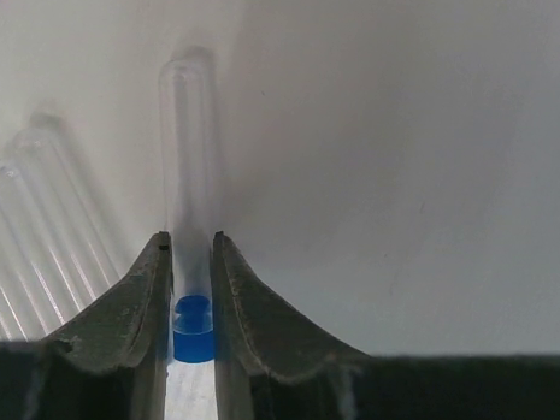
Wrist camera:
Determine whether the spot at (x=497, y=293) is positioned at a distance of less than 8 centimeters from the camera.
No

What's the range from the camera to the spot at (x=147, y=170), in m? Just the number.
0.148

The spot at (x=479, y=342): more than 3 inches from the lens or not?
Yes

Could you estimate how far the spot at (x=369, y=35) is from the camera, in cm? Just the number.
14.1

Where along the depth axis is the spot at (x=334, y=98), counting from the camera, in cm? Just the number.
14.4

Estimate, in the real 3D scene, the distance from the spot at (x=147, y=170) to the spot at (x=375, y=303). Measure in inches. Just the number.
3.0

